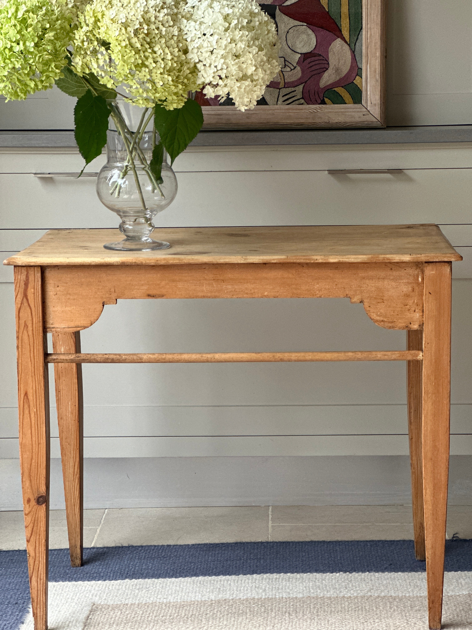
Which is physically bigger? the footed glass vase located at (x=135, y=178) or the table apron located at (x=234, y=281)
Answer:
The table apron
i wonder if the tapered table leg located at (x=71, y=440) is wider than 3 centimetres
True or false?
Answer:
True
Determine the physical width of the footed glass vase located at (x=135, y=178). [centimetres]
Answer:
15 centimetres
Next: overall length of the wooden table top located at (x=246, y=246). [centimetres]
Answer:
87 centimetres
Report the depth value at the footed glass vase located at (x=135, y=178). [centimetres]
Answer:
201 centimetres
